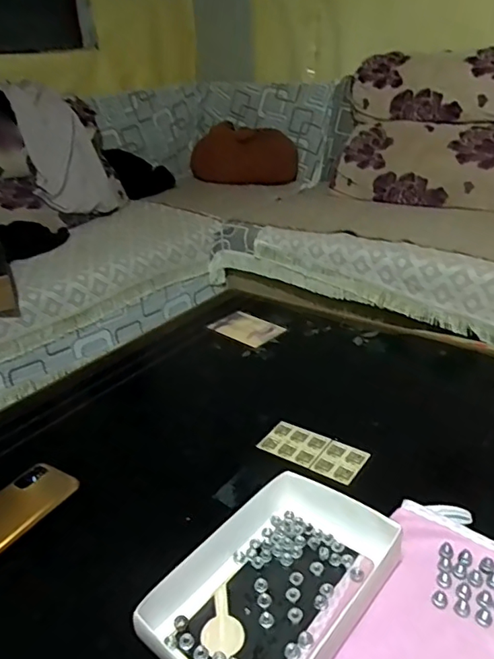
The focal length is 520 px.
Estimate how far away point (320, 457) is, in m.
0.640
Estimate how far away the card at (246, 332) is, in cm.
94.1
